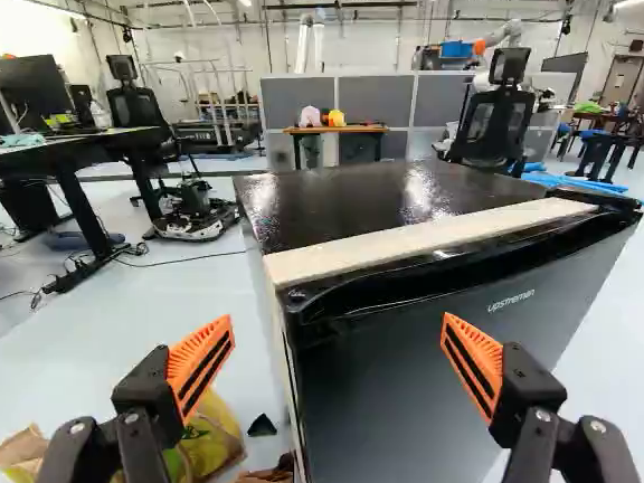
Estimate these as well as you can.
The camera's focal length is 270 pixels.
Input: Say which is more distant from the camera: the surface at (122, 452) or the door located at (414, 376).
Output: The door located at (414, 376), it's more distant.
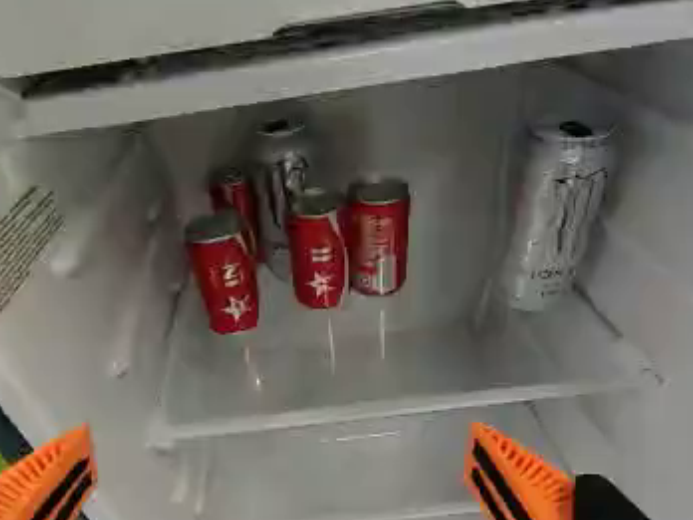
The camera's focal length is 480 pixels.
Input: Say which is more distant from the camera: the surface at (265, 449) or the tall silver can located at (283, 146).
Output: The surface at (265, 449), it's more distant.
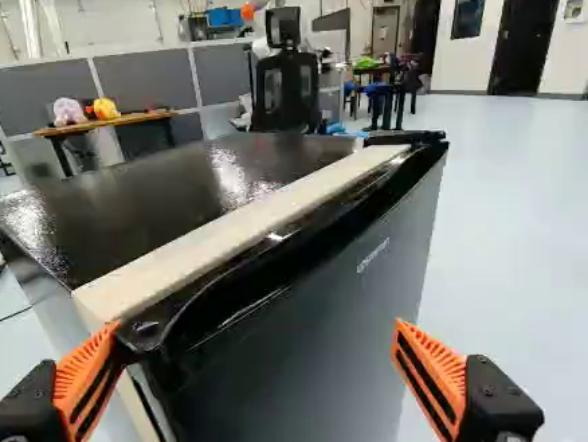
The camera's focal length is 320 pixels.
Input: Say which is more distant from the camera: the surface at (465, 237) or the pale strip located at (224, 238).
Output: The surface at (465, 237), it's more distant.
